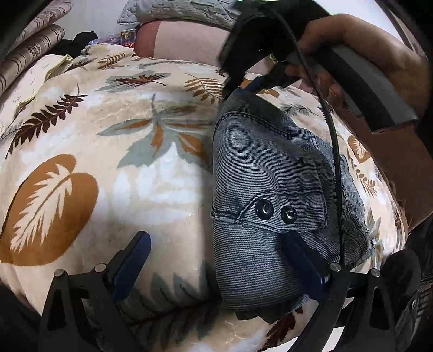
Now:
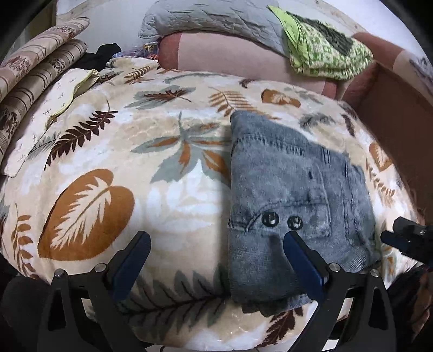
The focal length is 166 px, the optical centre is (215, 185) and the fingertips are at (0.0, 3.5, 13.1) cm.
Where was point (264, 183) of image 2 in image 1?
[254, 167]
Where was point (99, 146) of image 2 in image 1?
[64, 131]
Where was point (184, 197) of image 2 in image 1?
[158, 184]
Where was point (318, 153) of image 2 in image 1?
[306, 137]
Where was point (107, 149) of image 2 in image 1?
[72, 133]
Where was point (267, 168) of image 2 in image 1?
[256, 150]
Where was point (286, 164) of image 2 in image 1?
[276, 148]
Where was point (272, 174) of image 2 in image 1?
[262, 157]
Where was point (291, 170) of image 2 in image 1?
[281, 154]
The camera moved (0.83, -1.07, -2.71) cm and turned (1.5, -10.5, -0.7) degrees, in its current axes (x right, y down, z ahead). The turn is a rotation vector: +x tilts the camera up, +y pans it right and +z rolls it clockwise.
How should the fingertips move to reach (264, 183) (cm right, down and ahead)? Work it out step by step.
Same point in image 1: (254, 167)
Lens distortion: small
Without the rotation = (254, 167) rotated by (-1.5, 10.5, 0.7) degrees = (288, 171)
Disparity in x = 288 - 264 = 24 px
Pixels from centre = 288 - 215 = 73 px
Depth = (focal length * move right - pixels from centre * move ahead) / disparity = (166 * 0.83 - 73 * (-2.71)) / 24 = (137.78 - (-197.83)) / 24 = 335.61 / 24 = 14.0 cm
Right of the camera = (x - centre x) * depth / focal length = (264 - 215) * 14.0 / 166 = 4.1 cm
Down from the camera = (y - centre y) * depth / focal length = (183 - 185) * 14.0 / 166 = -0.2 cm
From the fingertips = (right, down, depth) - fingertips = (4.1, -0.2, 14.0) - (0.0, 3.5, 13.1) = (4.1, -3.7, 0.9) cm
Between the fingers? no
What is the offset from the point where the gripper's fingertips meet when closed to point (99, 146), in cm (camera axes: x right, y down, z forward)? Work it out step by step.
Same point in image 1: (64, 131)
Lens distortion: too large to triangulate
Depth by eye ≈ 20.9 cm
Right of the camera ≈ -18.3 cm
Down from the camera ≈ -6.2 cm
From the fingertips = (right, down, depth) - fingertips = (-18.3, -6.2, 20.9) - (0.0, 3.5, 13.1) = (-18.3, -9.7, 7.8) cm
Between the fingers? no
